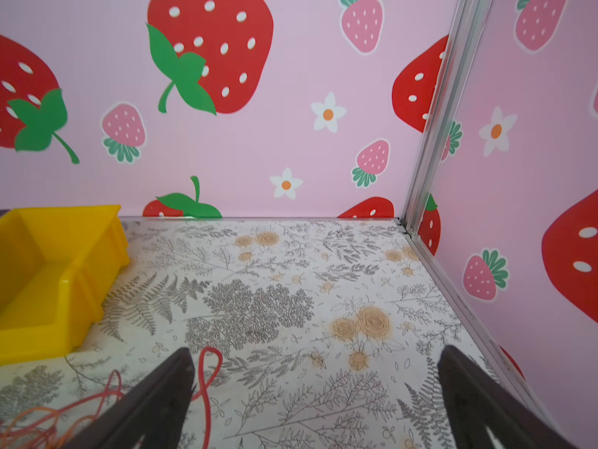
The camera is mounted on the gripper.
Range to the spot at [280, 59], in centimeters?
40 cm
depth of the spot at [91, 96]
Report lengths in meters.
0.42 m
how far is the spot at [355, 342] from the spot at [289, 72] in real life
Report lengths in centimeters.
39 cm
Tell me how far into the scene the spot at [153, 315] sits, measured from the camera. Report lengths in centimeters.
32 cm
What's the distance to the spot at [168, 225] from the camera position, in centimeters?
47 cm
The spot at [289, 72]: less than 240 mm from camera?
Nope
